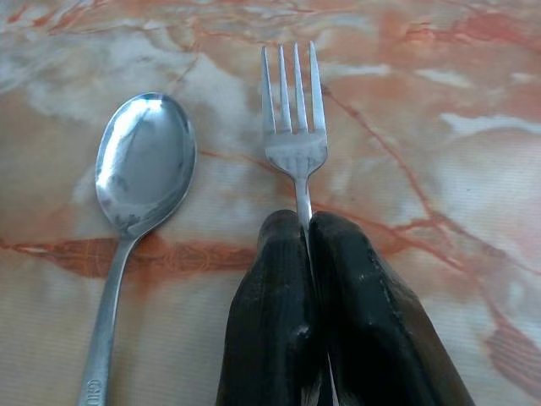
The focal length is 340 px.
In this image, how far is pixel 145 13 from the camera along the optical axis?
0.21 meters

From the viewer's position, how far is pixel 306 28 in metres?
0.19

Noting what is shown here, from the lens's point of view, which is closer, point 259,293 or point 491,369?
point 259,293

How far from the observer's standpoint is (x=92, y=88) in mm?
181

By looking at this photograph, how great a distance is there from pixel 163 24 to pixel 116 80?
2.07 inches

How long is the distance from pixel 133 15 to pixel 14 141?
4.32 inches

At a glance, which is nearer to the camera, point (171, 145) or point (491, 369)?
point (491, 369)

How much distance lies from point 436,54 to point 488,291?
11.8 cm

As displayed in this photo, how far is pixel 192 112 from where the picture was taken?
16.2cm

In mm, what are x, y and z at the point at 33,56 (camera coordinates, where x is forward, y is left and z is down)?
(204, 145, -88)

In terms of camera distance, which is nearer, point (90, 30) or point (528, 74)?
point (528, 74)

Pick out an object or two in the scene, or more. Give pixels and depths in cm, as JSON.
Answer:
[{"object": "fork", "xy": [297, 152], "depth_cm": 13.4}]

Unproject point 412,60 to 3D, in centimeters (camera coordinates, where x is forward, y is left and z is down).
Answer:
(16.4, -6.9, -6.9)

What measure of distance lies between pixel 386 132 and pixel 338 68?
4.7 centimetres

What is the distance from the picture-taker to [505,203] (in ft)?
0.39

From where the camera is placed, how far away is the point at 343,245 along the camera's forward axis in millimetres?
75

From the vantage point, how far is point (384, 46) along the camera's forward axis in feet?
0.56

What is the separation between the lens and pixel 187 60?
0.605ft
